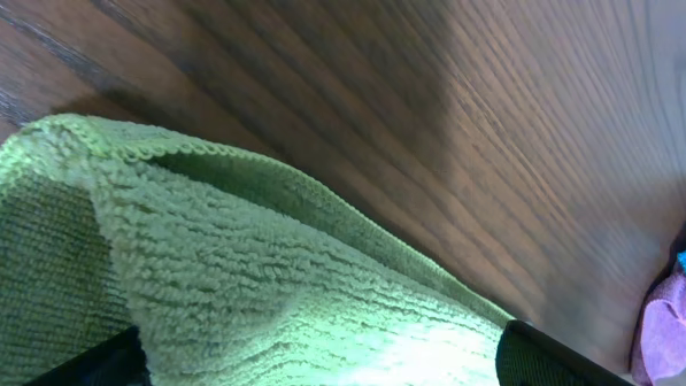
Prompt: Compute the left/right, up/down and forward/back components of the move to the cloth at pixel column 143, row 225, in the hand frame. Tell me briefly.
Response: 3.6 cm to the left, 3.7 cm up and 0.8 cm back, gripper frame.

